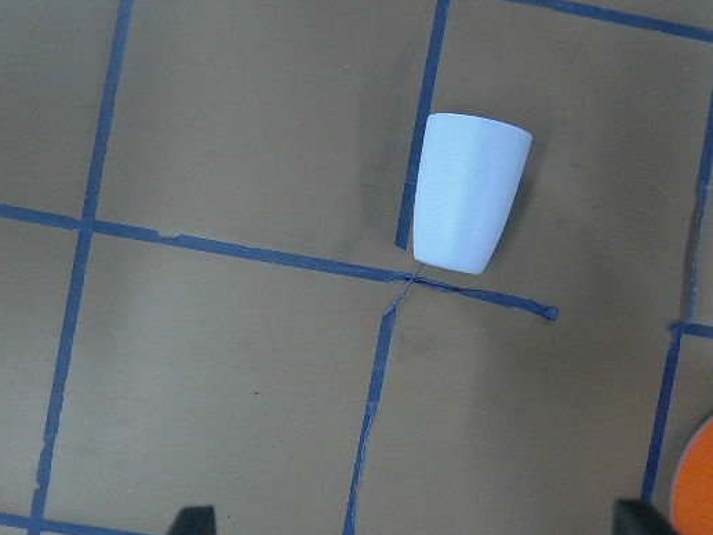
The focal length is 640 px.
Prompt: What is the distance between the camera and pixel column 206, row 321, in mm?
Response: 503 mm

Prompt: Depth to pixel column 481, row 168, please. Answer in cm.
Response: 44.5 cm

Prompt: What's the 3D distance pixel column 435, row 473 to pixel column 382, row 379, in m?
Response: 0.087 m

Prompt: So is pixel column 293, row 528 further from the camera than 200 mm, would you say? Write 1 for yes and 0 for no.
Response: 1

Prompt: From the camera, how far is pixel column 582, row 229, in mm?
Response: 518 mm

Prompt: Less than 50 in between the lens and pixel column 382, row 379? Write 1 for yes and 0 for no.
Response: 1

